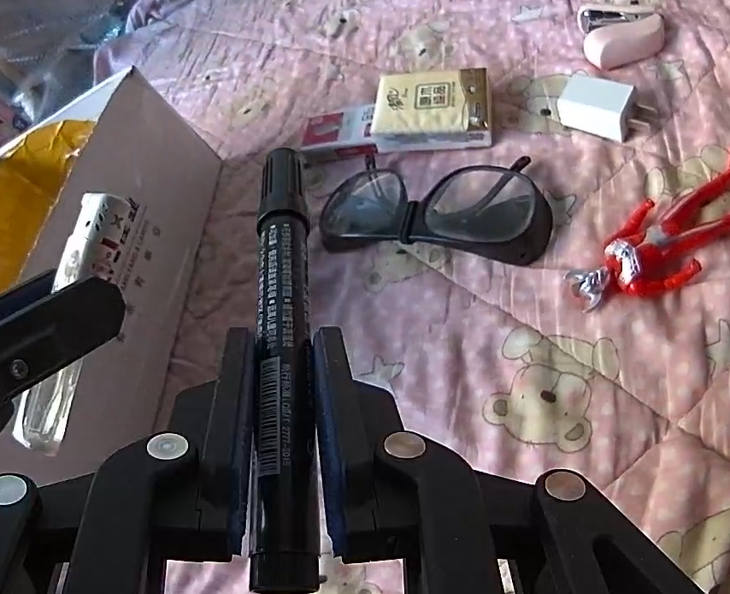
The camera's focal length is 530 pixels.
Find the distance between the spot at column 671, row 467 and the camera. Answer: 18.7 cm
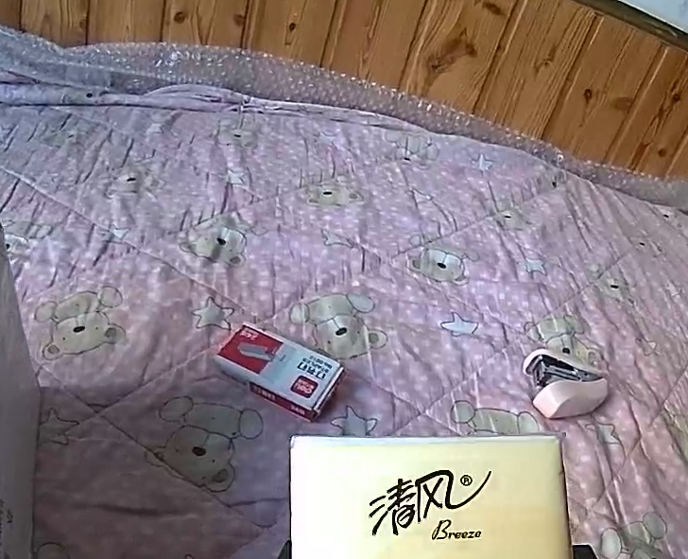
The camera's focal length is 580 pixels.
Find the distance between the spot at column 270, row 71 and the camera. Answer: 61.5 cm
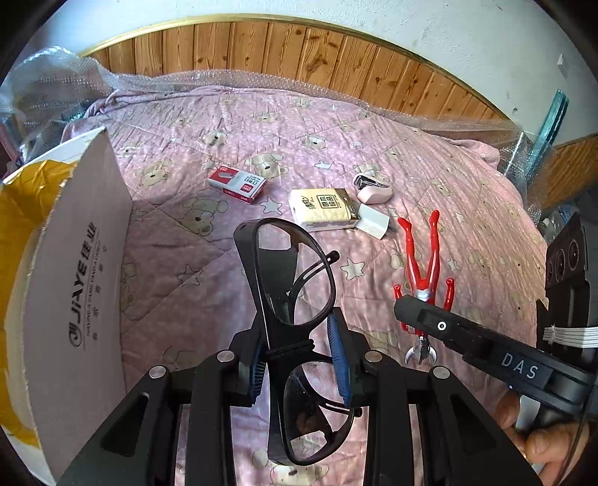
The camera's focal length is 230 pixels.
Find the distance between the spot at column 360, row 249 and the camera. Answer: 26.8 cm
